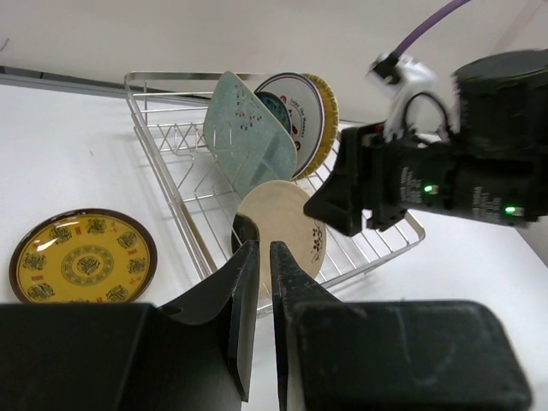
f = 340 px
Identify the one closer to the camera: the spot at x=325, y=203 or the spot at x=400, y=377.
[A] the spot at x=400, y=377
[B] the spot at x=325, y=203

A

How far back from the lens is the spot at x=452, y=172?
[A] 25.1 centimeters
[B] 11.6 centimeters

A

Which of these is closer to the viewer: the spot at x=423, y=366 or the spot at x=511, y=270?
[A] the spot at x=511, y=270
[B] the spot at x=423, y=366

B

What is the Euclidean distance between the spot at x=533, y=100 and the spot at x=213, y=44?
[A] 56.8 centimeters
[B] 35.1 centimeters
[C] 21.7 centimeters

A

